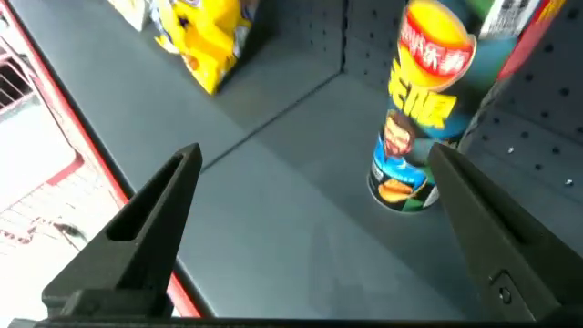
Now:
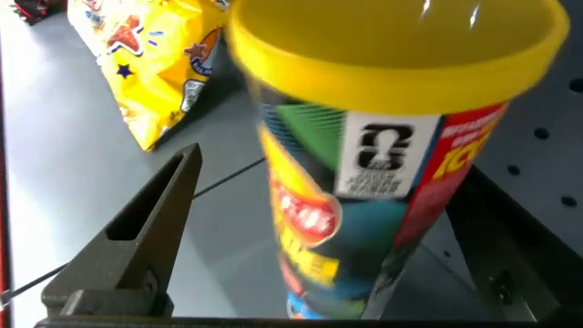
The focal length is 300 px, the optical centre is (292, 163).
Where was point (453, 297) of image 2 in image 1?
[495, 166]
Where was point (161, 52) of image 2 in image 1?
[214, 0]
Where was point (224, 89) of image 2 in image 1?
[259, 35]
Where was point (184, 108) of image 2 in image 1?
[235, 53]
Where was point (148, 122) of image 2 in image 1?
[208, 68]
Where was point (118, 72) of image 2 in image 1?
[178, 23]
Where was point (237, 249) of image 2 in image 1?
[317, 157]
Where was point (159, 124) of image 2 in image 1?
[218, 68]
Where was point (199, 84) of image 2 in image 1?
[246, 29]
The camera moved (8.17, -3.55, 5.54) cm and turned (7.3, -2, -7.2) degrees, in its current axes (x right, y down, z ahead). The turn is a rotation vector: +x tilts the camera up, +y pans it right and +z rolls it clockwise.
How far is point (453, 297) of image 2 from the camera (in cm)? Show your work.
Same point in image 1: (495, 166)
Lens distortion: small
Without the rotation = (495, 166) rotated by (-7.3, 2, 7.2) degrees = (509, 232)
Shift in y = 232 - 297 = -65 px
Pixels from centre = 232 - 163 = 69 px
Depth = (focal length * move down - pixels from centre * move ahead) / shift = (300 * (-3.55) - 69 * 5.54) / (-65) = (-1065 - 382.26) / (-65) = -1447.26 / (-65) = 22.3 cm
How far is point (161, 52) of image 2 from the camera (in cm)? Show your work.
Same point in image 1: (214, 0)
Lens distortion: small
Without the rotation = (214, 0) rotated by (-7.3, 2, 7.2) degrees = (247, 40)
Shift in x = 247 - 161 = 86 px
Pixels from centre = 247 - 292 = -45 px
Depth = (focal length * move right - pixels from centre * move ahead) / shift = (300 * 8.17 - (-45) * 5.54) / 86 = (2451 - (-249.3)) / 86 = 2700.3 / 86 = 31.4 cm
